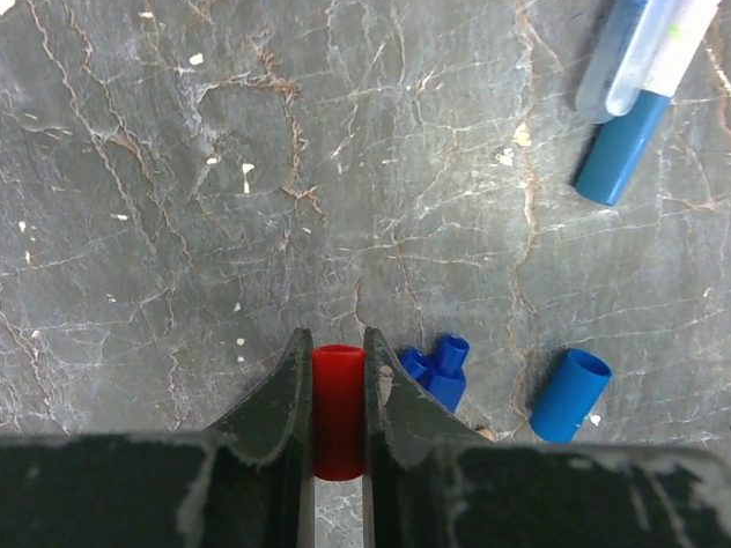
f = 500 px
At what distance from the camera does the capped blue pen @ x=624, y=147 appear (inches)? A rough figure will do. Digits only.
5

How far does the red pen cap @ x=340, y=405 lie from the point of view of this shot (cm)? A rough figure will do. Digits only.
11

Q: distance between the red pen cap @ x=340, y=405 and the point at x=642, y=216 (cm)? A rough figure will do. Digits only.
11

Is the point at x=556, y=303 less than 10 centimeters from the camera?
no

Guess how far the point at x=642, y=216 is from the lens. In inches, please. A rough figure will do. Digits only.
6

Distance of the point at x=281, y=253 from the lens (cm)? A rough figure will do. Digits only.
16

